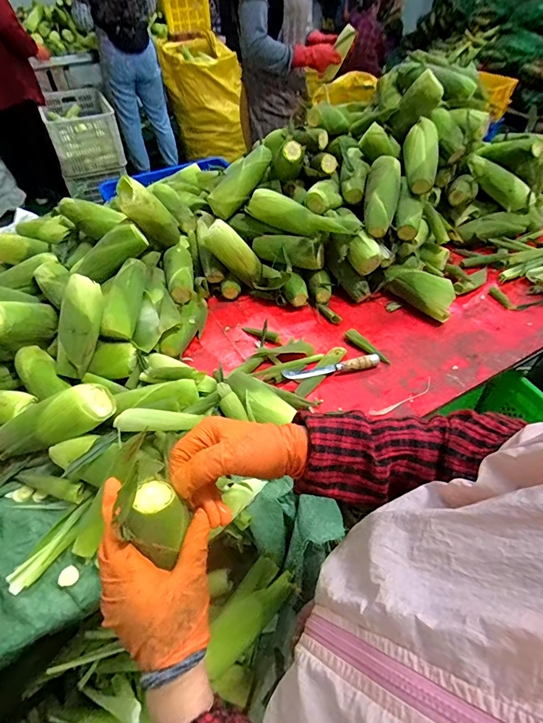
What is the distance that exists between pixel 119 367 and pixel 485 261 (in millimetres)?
938

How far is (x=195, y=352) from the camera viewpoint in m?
0.86

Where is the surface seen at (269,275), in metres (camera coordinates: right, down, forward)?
(-0.004, -0.210, 0.940)

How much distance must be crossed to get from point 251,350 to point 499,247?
730mm

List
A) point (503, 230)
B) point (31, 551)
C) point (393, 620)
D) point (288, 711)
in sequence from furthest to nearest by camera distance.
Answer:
point (503, 230) > point (31, 551) > point (288, 711) > point (393, 620)

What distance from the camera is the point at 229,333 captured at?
0.90 m

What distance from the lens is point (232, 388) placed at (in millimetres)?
707

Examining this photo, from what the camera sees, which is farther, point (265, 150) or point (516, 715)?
point (265, 150)

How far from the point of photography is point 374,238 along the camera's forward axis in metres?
0.89

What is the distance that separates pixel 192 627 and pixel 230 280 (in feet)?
2.58

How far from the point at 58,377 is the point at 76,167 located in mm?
2262

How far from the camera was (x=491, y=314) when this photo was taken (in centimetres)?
88.7

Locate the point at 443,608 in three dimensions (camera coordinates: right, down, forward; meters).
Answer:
(0.095, 0.137, 0.215)

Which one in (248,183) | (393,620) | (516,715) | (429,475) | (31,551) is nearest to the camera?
(516,715)

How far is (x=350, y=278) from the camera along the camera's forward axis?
93.1 cm

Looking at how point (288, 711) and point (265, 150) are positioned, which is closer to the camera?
point (288, 711)

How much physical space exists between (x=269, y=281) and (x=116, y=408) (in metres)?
0.47

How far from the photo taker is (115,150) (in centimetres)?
245.3

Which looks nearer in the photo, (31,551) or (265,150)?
(31,551)

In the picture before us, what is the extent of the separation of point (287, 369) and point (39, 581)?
20.48 inches

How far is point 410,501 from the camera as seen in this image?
332 millimetres

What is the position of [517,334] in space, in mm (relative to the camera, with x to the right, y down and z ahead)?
(537, -59, 842)

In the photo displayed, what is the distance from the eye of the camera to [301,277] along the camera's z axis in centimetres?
96.2
